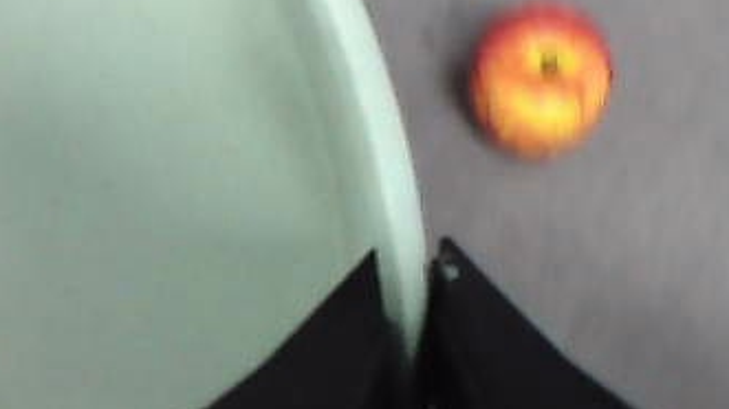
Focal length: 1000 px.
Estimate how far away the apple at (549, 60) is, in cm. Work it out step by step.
Actual size: about 7.8 cm
Edges: (505, 148), (575, 9)
Size in pixels = sqrt((575 - 505)^2 + (148 - 9)^2) = 156 px
Depth = focal length * actual size / size in pixels = 1000 * 7.8 / 156 = 50.0 cm
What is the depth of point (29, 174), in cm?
18.5
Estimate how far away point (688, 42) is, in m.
0.530
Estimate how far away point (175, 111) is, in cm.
15.8
